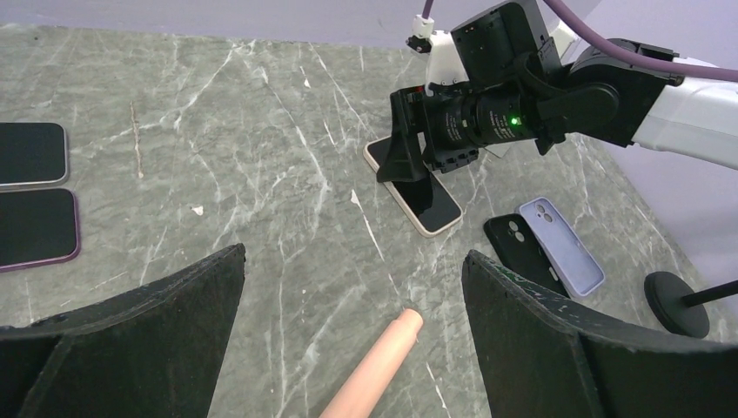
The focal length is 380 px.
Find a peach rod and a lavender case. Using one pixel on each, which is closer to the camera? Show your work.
Peach rod: pixel (354, 401), depth ≈ 31.6 cm
Lavender case: pixel (577, 269), depth ≈ 54.2 cm
Comparison: 31.6 < 54.2
Closer: peach rod
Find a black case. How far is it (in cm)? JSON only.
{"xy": [524, 259], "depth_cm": 51.3}
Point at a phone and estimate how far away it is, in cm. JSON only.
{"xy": [39, 213], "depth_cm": 32.1}
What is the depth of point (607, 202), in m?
0.670
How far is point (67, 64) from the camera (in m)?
0.411
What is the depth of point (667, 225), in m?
0.710
